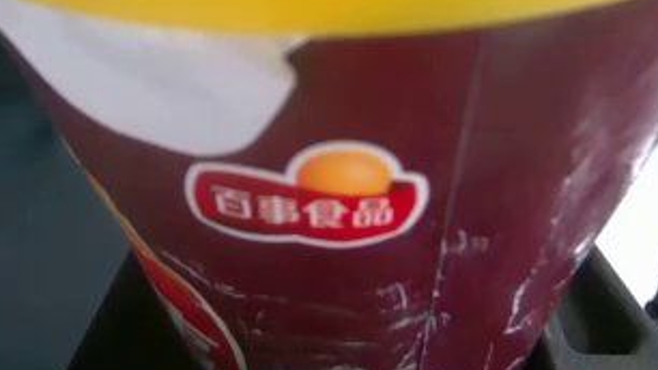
- Camera-to-spot at (x=22, y=257) range in inches? Just the number.
= 11.0
- Estimate the real-world distance between the spot at (x=201, y=285) and the spot at (x=13, y=211). Measure in inches. Just the number.
= 10.3
- Which one is farther, camera-wise: the spot at (x=650, y=259) or the spot at (x=203, y=304)?
= spot at (x=650, y=259)
- The spot at (x=201, y=285) and the spot at (x=56, y=297): which one is nearer to the camera?
= spot at (x=201, y=285)
- Find the distance between the spot at (x=78, y=209) and the camera. Measure in inches. Just the number.
= 11.6
- If I'm looking through this camera, how far away is the spot at (x=13, y=211) in inches? Just the number.
= 11.5
